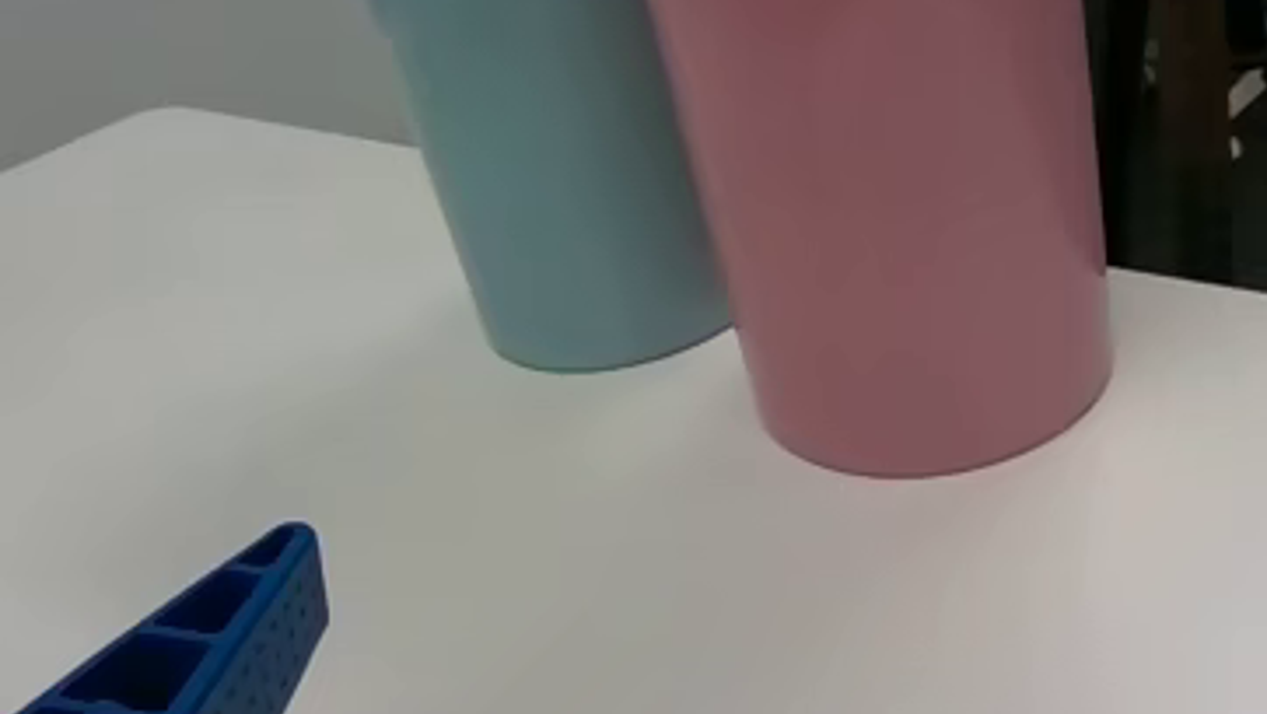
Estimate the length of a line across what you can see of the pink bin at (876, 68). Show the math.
True size ≈ 14.0 cm
Edges: (698, 169), (1088, 104)
Size in pixels = √((1088 − 698)² + (169 − 104)²) = 395 px
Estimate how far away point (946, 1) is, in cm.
43.1
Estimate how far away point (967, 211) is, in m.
0.463
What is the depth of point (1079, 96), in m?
0.489
